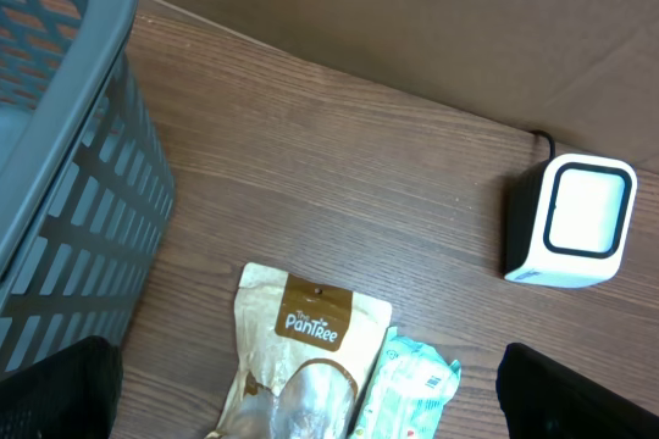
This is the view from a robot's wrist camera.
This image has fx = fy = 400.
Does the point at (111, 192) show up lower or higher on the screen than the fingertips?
higher
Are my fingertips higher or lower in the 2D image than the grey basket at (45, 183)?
lower
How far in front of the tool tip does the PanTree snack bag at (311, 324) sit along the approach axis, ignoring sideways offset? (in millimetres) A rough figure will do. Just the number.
217
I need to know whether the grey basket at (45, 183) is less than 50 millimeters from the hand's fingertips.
no
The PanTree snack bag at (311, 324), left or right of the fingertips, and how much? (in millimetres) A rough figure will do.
right by 5
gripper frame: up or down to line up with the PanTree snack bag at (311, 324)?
down
